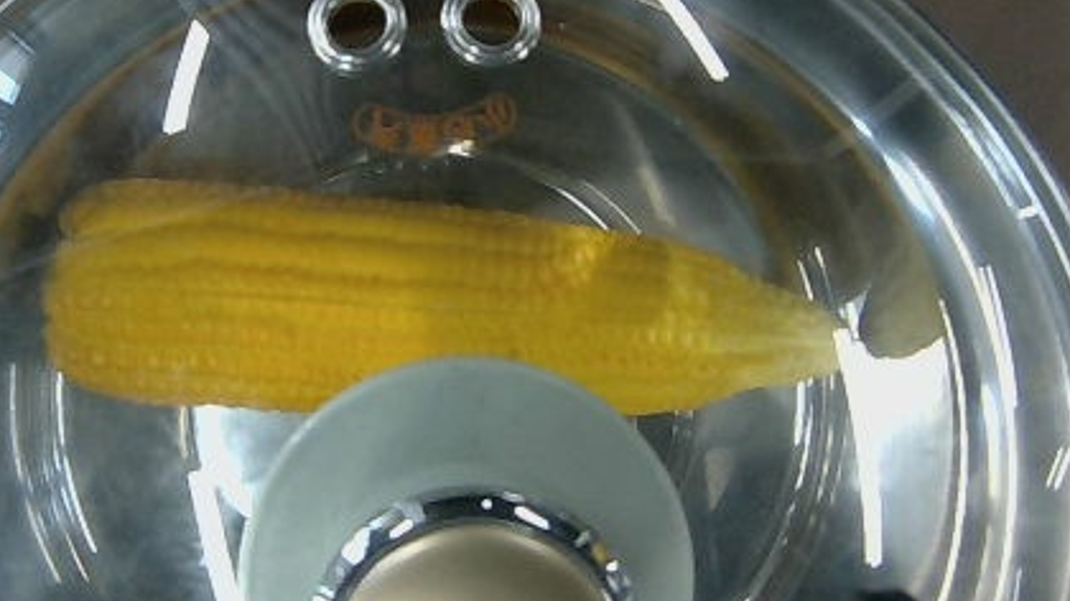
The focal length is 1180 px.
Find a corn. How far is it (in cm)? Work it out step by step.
Location: (192, 294)
Opposite edges: (47, 286), (833, 324)
Apparent size = √((833 - 47)² + (324 - 286)²) = 787 px
Actual size ≈ 17.4 cm
Depth = focal length × actual size / apparent size = 1180 × 17.4 / 787 = 26.1 cm
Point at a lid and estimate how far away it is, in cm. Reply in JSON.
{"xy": [498, 26], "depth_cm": 22.5}
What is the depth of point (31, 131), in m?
0.22
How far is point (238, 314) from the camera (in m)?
0.25
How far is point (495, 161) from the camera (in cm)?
28.5
